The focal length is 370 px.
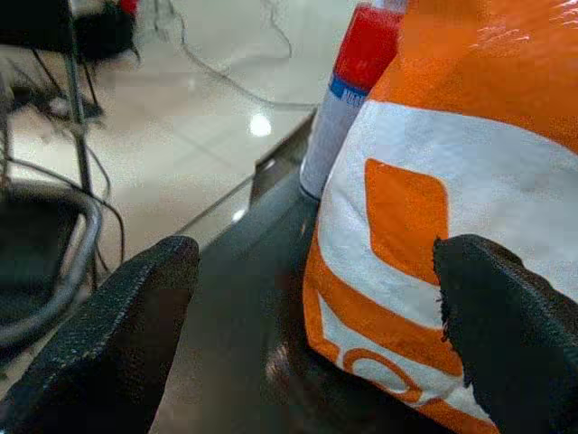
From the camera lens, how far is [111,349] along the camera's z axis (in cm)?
6.0

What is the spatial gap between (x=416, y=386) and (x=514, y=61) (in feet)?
0.665

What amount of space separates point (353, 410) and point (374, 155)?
20.4cm

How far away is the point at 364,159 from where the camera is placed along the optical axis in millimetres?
204

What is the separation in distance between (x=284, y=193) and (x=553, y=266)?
1.003ft

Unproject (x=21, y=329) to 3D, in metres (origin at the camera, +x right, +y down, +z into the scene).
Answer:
(-0.310, 0.138, 0.426)

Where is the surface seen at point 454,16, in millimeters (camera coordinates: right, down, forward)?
(72, -84, 158)

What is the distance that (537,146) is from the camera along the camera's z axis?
0.149m

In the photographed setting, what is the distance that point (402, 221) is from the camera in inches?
7.78

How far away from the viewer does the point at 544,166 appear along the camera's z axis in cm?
15.1

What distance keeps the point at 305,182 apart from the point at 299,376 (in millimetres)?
205

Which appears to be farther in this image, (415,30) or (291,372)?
(291,372)

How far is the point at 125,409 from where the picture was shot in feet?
0.210

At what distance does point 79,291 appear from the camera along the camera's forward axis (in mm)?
492

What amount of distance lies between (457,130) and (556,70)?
0.134 feet

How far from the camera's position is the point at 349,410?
0.284 m

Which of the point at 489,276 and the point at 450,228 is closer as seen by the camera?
the point at 489,276

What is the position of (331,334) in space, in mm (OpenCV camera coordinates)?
(33, 92, 272)

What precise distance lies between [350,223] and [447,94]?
90mm

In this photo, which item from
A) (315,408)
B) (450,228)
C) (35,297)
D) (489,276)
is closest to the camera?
(489,276)

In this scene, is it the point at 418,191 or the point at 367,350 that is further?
the point at 367,350

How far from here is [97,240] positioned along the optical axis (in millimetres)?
553

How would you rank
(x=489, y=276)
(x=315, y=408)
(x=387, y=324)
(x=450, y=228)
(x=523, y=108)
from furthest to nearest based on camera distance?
1. (x=315, y=408)
2. (x=387, y=324)
3. (x=450, y=228)
4. (x=523, y=108)
5. (x=489, y=276)
